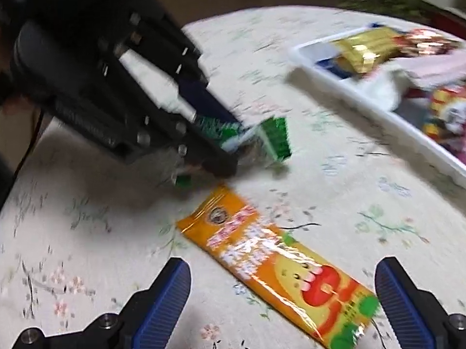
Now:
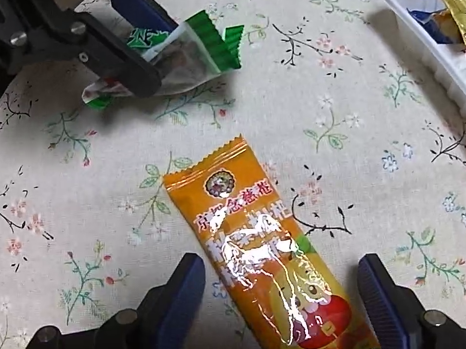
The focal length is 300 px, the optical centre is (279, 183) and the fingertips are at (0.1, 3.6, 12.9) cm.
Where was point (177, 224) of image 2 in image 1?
[194, 253]
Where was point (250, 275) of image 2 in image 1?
[259, 268]
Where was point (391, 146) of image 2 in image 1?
[328, 160]
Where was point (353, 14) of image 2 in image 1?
[274, 79]
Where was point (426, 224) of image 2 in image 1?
[372, 203]
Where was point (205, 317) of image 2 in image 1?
[234, 312]
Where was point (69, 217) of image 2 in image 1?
[106, 272]
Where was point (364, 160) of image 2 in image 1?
[312, 174]
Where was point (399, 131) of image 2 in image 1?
[330, 149]
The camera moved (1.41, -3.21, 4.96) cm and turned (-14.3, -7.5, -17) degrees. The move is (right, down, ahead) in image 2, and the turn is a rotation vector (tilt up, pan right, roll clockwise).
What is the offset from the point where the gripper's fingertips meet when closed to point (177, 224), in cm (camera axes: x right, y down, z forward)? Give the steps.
Match in image 1: (194, 253)
Lens distortion: small
Corrected for the turn = (194, 253) rotated by (14.3, 7.5, 17) degrees = (231, 156)
Shift in y = 156 - 224 = -68 px
Pixels from centre = 156 - 183 = -27 px
Depth = (focal length × move down - pixels from centre × move ahead) / shift = (300 × (-3.21) - (-27) × 4.96) / (-68) = (-963 - (-133.92)) / (-68) = -829.08 / (-68) = 12.2 cm
Right of the camera ≈ -4.4 cm
Down from the camera ≈ 1.7 cm
Offset = (right, down, depth) - fingertips = (-4.4, 1.7, 12.2) - (0.1, 3.6, 12.9) = (-4.5, -1.9, -0.7) cm
Between the fingers? no
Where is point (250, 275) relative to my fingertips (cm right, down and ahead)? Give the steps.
Match in image 1: (259, 268)
Lens distortion: small
Corrected for the turn = (259, 268) rotated by (14.3, 7.5, 17) degrees = (286, 188)
Shift in y = 188 - 275 = -87 px
Pixels from centre = 188 - 183 = 5 px
Depth = (focal length × move down - pixels from centre × move ahead) / shift = (300 × (-3.21) - 5 × 4.96) / (-87) = (-963 - 24.8) / (-87) = -987.8 / (-87) = 11.4 cm
Right of the camera ≈ -1.2 cm
Down from the camera ≈ 3.7 cm
Offset = (right, down, depth) - fingertips = (-1.2, 3.7, 11.4) - (0.1, 3.6, 12.9) = (-1.3, 0.1, -1.5) cm
Between the fingers? yes
